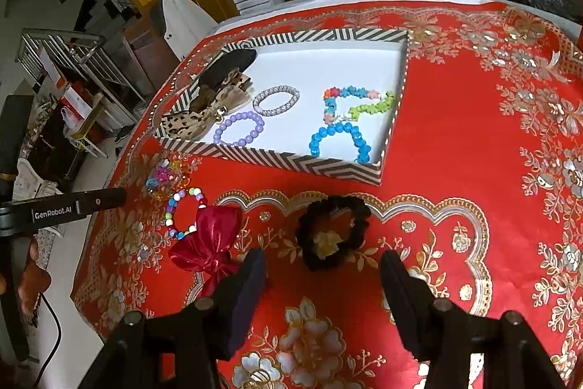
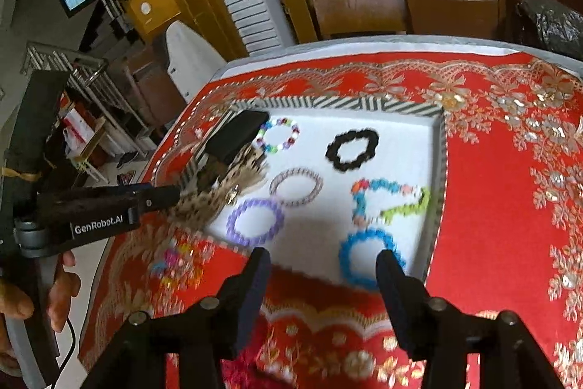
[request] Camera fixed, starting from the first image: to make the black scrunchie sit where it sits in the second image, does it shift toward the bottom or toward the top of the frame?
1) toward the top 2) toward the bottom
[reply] 1
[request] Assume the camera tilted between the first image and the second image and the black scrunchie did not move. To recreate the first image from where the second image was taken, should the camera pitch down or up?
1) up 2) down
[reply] 1
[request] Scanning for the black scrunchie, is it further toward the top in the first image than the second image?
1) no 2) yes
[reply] 1
